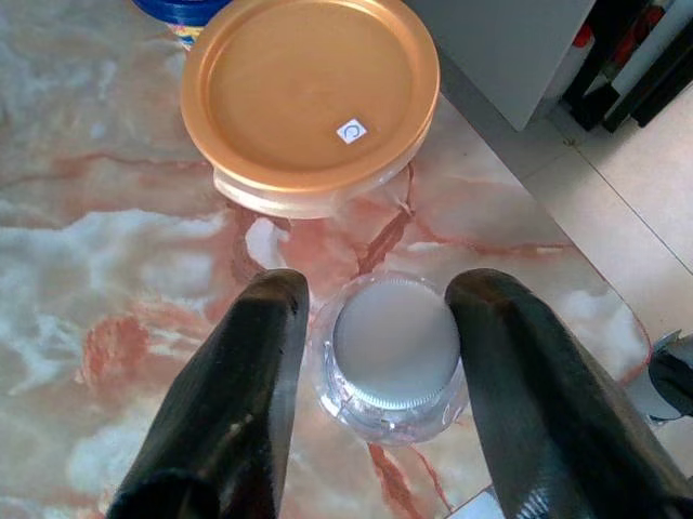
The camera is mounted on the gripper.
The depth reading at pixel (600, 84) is 100.7 cm.
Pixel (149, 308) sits 24.0 cm from the camera.
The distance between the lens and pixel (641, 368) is 22.3 cm.
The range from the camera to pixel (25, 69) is 29.9 cm.
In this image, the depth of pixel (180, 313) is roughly 23.8 cm.
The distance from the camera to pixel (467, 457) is 21.2 cm.
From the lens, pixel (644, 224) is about 97.7 cm away.
